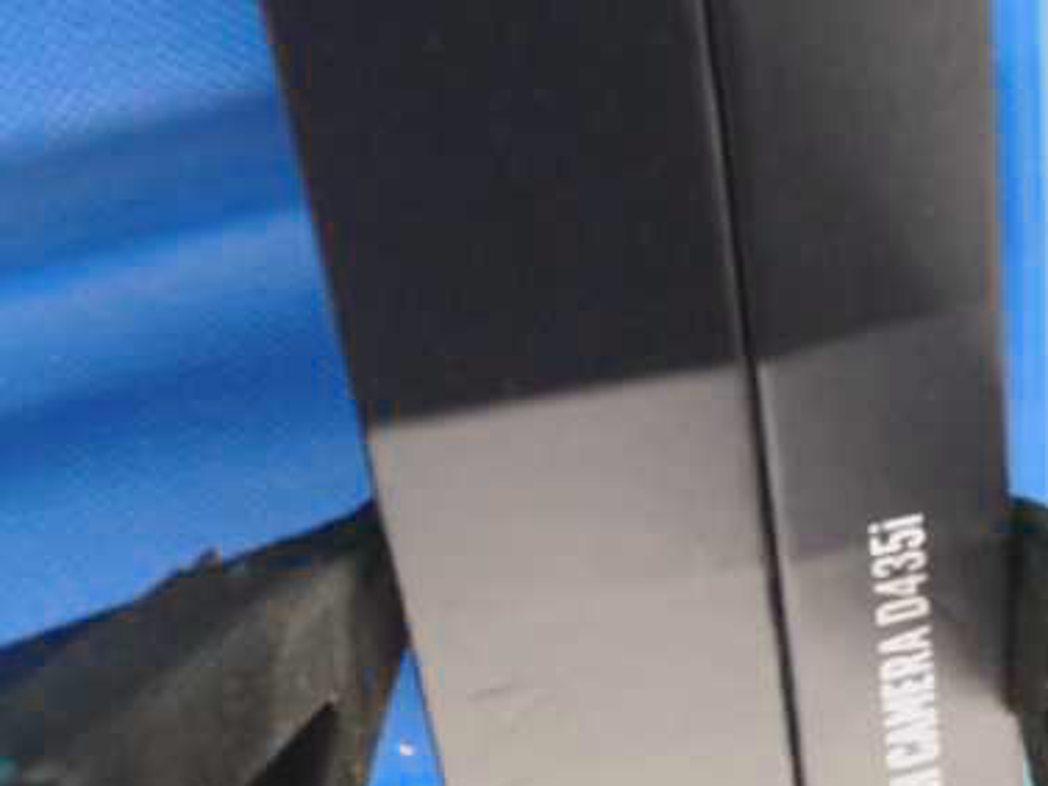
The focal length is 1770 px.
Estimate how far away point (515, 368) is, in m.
0.139
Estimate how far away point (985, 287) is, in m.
0.141
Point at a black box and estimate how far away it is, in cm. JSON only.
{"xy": [640, 84], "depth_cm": 12.9}
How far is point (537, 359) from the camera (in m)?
0.138
